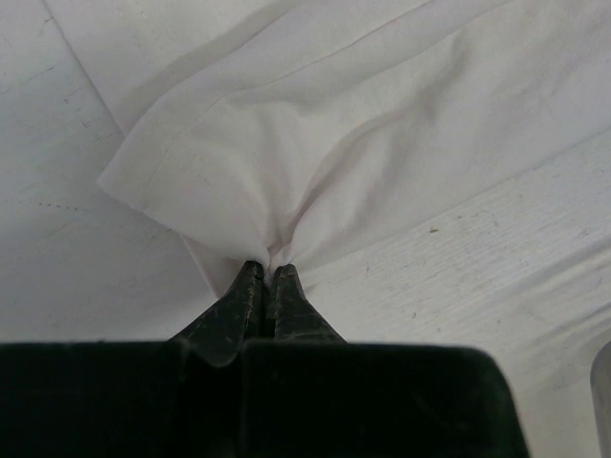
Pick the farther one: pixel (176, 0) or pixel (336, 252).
Pixel (336, 252).
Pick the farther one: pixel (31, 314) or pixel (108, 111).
Pixel (31, 314).
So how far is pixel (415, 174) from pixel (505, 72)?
50mm.
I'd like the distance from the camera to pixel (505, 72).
156mm.
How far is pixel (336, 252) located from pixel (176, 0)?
106mm.
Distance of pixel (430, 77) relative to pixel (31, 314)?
178mm.
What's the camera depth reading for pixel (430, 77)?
153mm.
